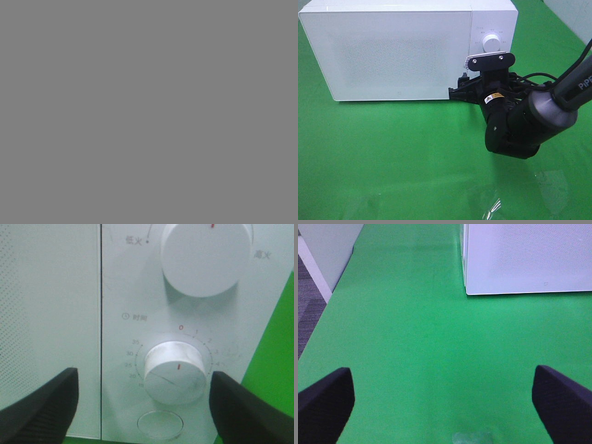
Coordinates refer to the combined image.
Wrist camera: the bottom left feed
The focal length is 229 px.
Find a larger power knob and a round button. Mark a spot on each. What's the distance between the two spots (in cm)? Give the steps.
Larger power knob: at (204, 256), depth ≈ 9.6 cm
Round button: at (160, 424), depth ≈ 17.8 cm
Difference in the image plane ≈ 10.7 cm
Depth difference = 17.8 - 9.6 = 8.2 cm
Straight-line distance = sqrt(difference in the image plane^2 + depth difference^2) = sqrt(10.7^2 + 8.2^2) = 13.5 cm
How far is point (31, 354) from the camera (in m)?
0.150
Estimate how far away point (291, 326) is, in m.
0.114
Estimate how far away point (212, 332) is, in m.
0.134
